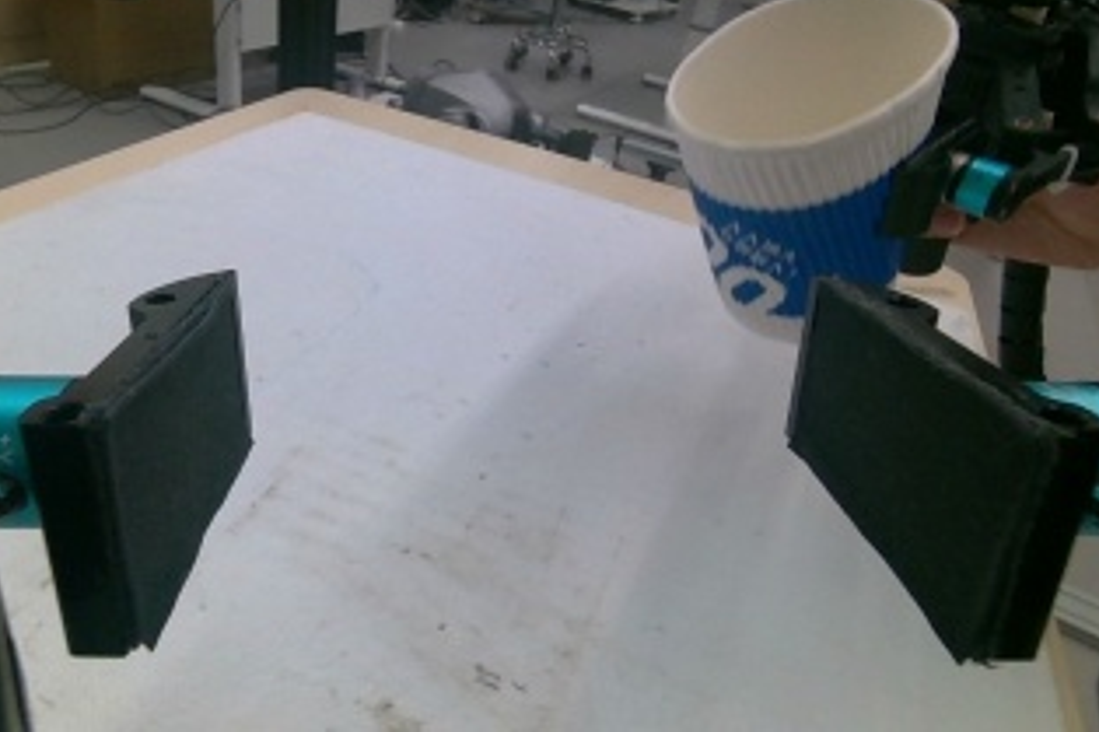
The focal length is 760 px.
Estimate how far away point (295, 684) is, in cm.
21.3
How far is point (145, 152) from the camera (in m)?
0.536
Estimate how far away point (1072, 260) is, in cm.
31.2
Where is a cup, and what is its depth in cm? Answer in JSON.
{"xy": [803, 92], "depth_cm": 23.9}
